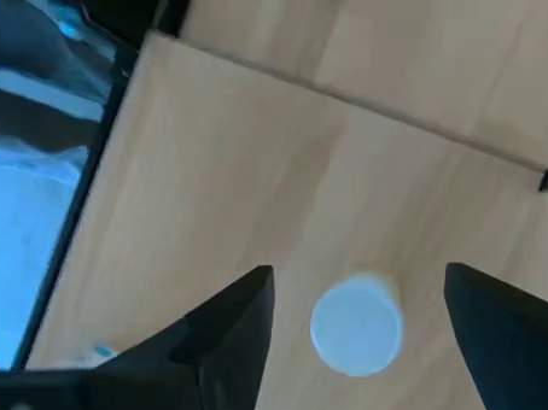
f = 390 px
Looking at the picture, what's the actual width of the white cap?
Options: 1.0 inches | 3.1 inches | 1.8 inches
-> 1.0 inches
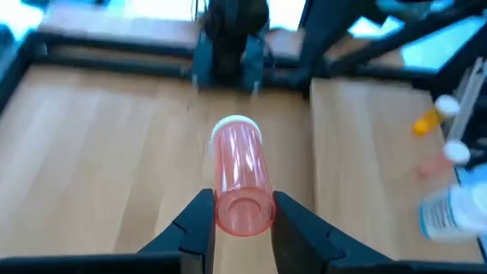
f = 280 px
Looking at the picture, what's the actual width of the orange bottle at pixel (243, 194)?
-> 0.9 inches
